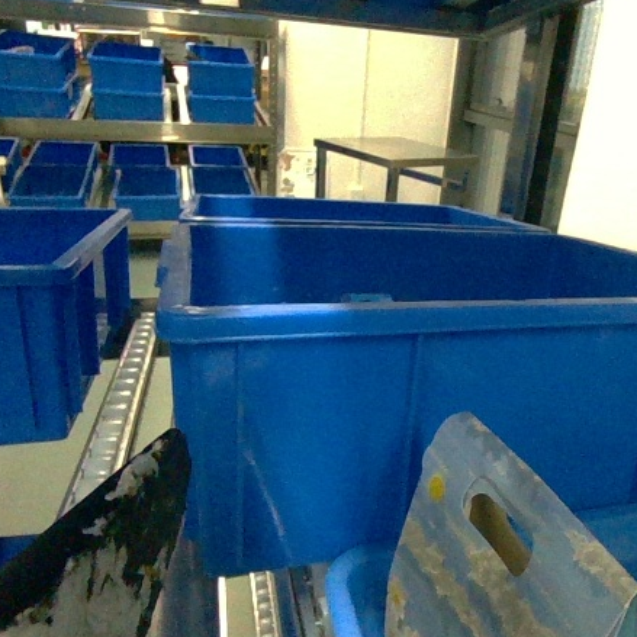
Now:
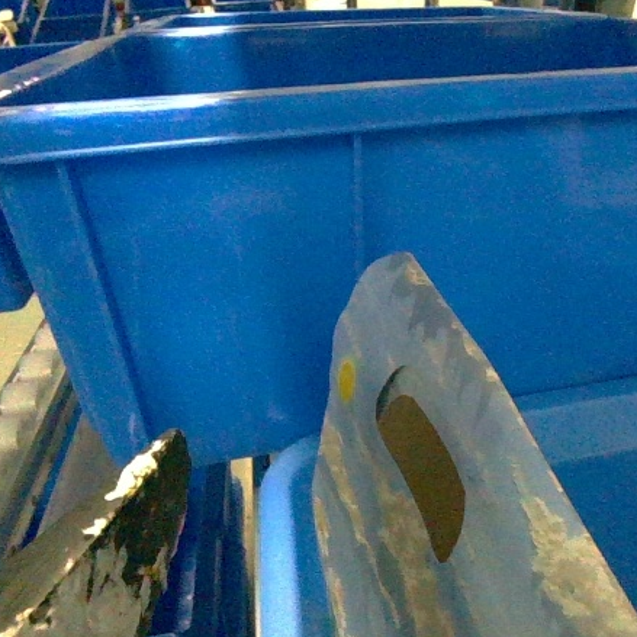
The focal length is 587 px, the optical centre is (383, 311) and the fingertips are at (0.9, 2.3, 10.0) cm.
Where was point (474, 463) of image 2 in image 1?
[535, 520]
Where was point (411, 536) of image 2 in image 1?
[493, 570]
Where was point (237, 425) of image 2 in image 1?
[303, 539]
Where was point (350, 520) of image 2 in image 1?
[431, 582]
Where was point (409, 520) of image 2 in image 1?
[491, 562]
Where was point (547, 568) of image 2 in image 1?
[581, 556]
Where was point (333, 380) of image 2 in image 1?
[421, 489]
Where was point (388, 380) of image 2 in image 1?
[470, 485]
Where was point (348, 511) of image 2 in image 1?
[430, 576]
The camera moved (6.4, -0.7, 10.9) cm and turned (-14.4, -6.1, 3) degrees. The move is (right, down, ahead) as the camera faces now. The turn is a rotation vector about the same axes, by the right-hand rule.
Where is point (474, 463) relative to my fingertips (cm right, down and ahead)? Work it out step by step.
Same point in image 1: (535, 520)
Lens distortion: small
Corrected for the turn = (535, 520) rotated by (14.4, 6.1, -3) degrees = (601, 359)
Parallax in x = 601 − 474 = 127 px
Pixels from centre = 601 − 383 = 218 px
Depth = (focal length × move right − pixels from centre × move ahead) / parallax = (587 × 6.4 − 218 × 10.9) / 127 = (3756.8 − 2376.2) / 127 = 1380.6 / 127 = 10.9 cm
Right of the camera = (x − centre x) × depth / focal length = (474 − 383) × 10.9 / 587 = 1.7 cm
Down from the camera = (y − centre y) × depth / focal length = (463 − 311) × 10.9 / 587 = 2.8 cm
Offset = (right, down, depth) − fingertips = (1.7, 2.8, 10.9) − (0.9, 2.3, 10.0) = (0.8, 0.5, 0.9) cm
If I closed now, would that point be between the fingertips? yes
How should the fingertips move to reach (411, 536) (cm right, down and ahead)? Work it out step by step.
Same point in image 1: (493, 570)
Lens distortion: small
Corrected for the turn = (493, 570) rotated by (14.4, 6.1, -3) degrees = (558, 405)
Parallax in x = 558 − 411 = 147 px
Pixels from centre = 558 − 383 = 175 px
Depth = (focal length × move right − pixels from centre × move ahead) / parallax = (587 × 6.4 − 175 × 10.9) / 147 = (3756.8 − 1907.5) / 147 = 1849.3 / 147 = 12.6 cm
Right of the camera = (x − centre x) × depth / focal length = (411 − 383) × 12.6 / 587 = 0.6 cm
Down from the camera = (y − centre y) × depth / focal length = (536 − 311) × 12.6 / 587 = 4.8 cm
Offset = (right, down, depth) − fingertips = (0.6, 4.8, 12.6) − (0.9, 2.3, 10.0) = (-0.3, 2.5, 2.6) cm
If I closed now, would that point be between the fingertips? no
